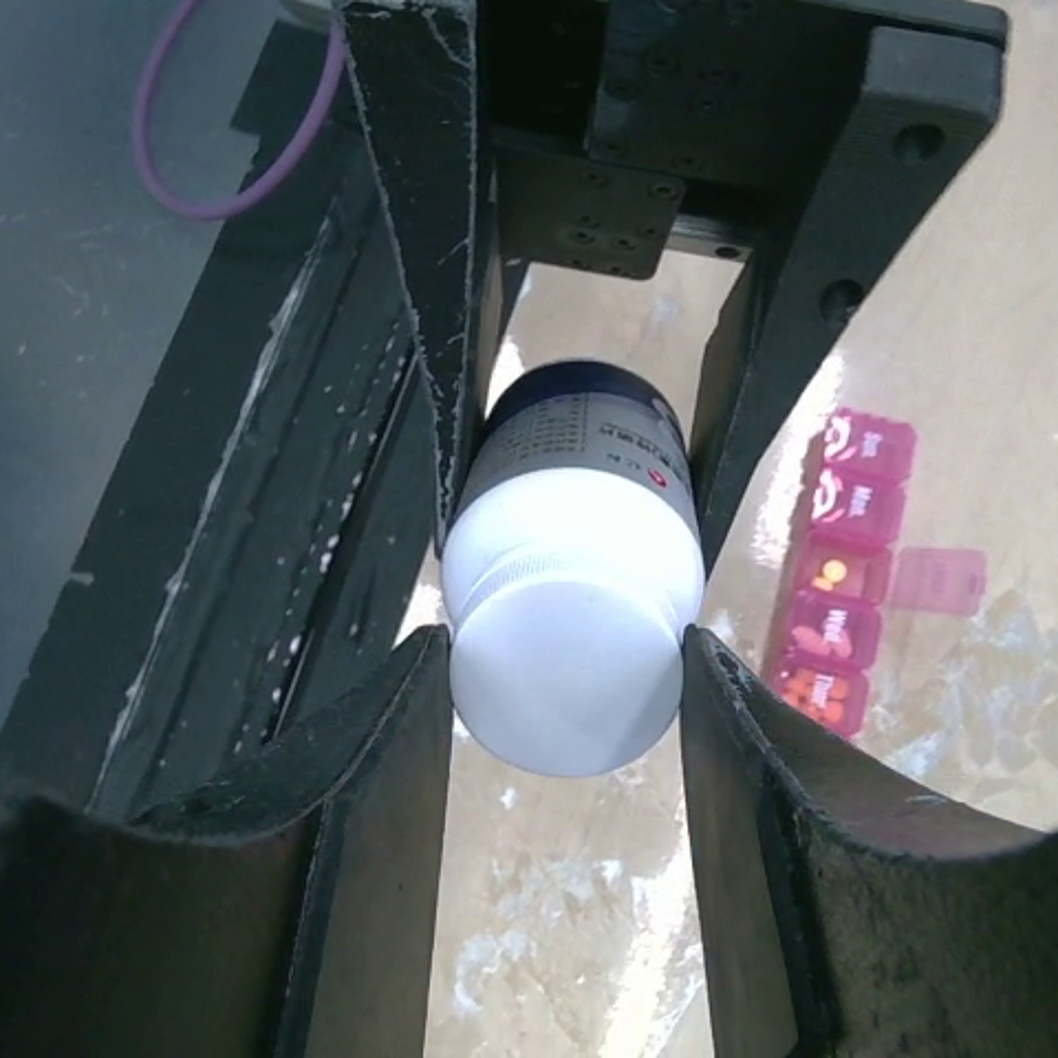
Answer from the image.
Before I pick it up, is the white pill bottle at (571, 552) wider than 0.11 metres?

no

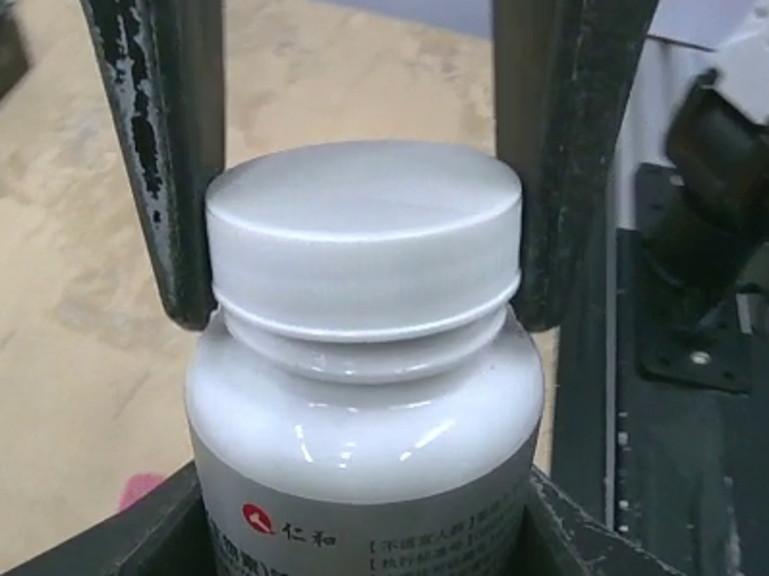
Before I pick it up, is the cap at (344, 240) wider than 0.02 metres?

yes

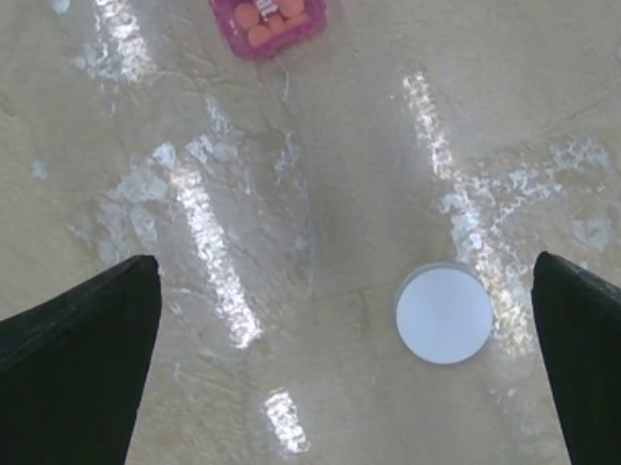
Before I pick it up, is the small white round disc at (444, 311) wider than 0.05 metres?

no

